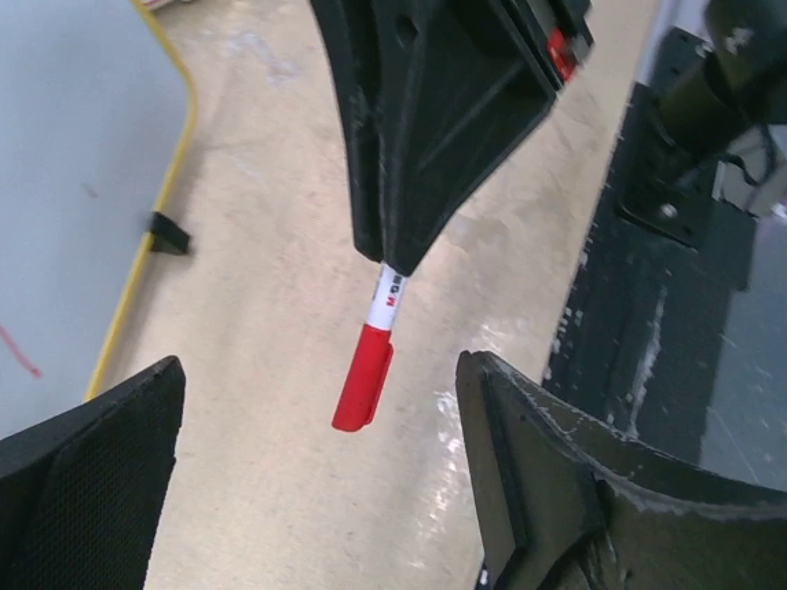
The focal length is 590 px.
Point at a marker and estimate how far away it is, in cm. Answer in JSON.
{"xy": [376, 350], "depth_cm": 21.4}
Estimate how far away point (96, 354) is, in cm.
30.4
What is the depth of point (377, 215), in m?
0.207
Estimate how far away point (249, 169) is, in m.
0.387
